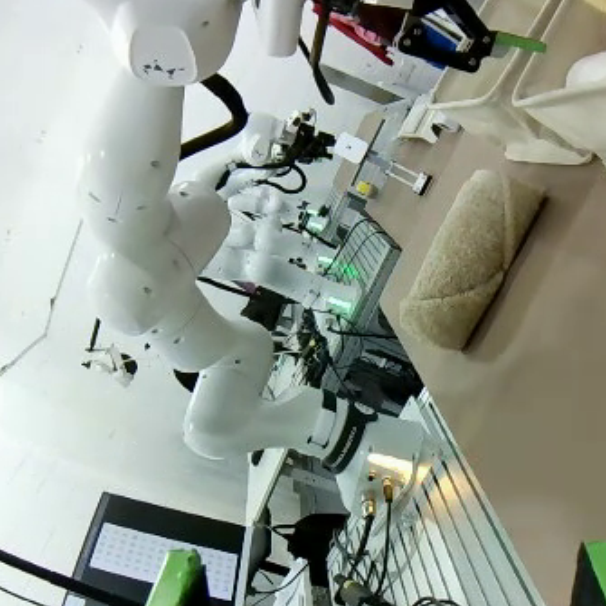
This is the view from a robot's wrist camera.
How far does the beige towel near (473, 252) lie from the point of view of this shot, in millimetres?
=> 707 millimeters
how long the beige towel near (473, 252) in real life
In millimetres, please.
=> 202 millimeters
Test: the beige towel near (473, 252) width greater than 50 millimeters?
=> yes
